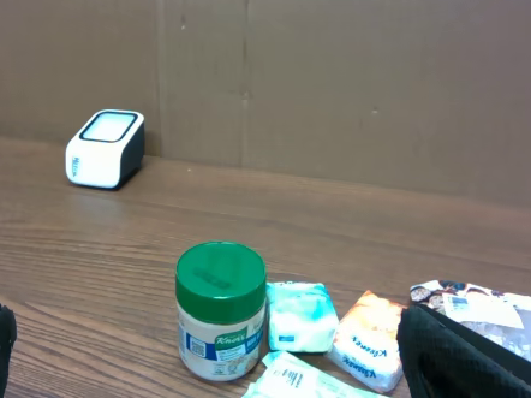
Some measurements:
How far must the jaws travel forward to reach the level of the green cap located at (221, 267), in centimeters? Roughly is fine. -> Roughly 15 cm.
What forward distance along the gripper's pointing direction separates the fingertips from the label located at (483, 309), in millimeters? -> Roughly 161 mm.
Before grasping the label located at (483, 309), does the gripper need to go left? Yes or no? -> No.
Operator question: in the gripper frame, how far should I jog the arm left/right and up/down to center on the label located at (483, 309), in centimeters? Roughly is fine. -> Right: 21 cm and down: 15 cm.
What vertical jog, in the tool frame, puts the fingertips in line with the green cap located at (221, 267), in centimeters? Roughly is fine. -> Down: 10 cm.
